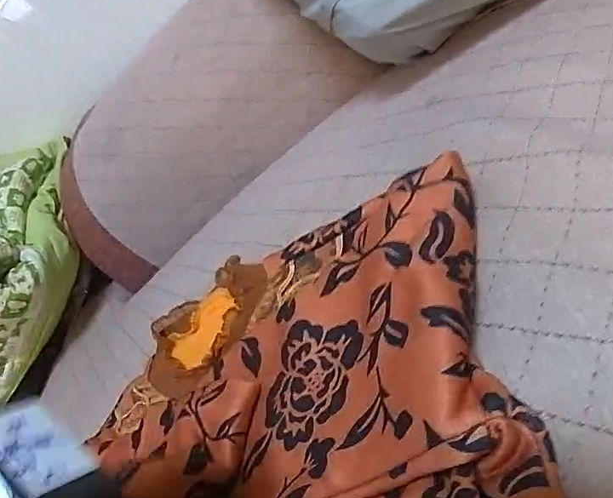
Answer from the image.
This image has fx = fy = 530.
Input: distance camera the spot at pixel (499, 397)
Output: Roughly 18.1 cm.
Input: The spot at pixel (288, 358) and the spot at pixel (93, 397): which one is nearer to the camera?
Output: The spot at pixel (288, 358) sits closer.
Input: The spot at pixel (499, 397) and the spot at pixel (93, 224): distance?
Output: Close to 67.7 cm.
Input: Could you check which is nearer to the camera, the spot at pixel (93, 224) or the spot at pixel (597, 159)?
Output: The spot at pixel (597, 159) sits closer.
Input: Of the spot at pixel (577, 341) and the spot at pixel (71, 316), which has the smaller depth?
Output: The spot at pixel (577, 341).
